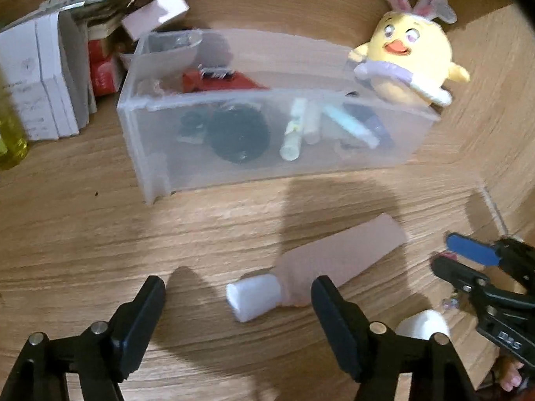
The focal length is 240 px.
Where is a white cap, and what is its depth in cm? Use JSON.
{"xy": [254, 301], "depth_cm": 11.4}
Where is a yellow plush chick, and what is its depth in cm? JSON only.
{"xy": [406, 62], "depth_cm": 22.6}
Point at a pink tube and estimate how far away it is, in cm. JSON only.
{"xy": [332, 261], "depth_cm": 13.7}
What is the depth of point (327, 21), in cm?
27.8
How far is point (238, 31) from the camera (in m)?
0.196
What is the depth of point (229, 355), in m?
0.109
